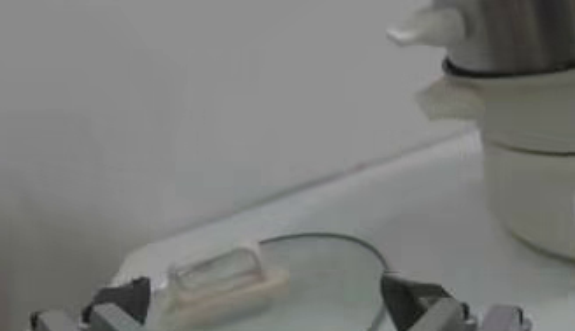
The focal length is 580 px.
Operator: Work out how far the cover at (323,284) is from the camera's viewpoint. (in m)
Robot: about 0.530 m
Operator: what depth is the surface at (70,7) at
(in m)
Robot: about 0.726 m
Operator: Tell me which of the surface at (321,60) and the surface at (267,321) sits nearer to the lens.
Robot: the surface at (267,321)
